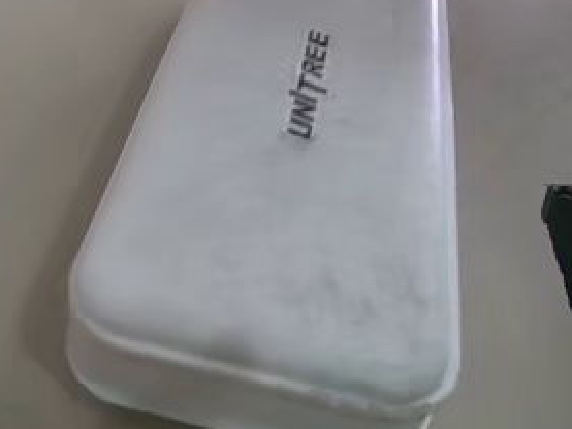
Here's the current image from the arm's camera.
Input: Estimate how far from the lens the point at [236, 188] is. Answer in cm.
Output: Maybe 19.1 centimetres.
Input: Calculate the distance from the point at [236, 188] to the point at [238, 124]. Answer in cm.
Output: Estimated: 2.3 centimetres.
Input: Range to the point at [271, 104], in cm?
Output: Roughly 21.5 centimetres from the viewpoint.
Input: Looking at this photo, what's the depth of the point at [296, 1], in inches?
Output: 9.9 inches.
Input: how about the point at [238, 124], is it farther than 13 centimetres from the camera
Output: yes
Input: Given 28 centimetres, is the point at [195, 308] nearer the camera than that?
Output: yes
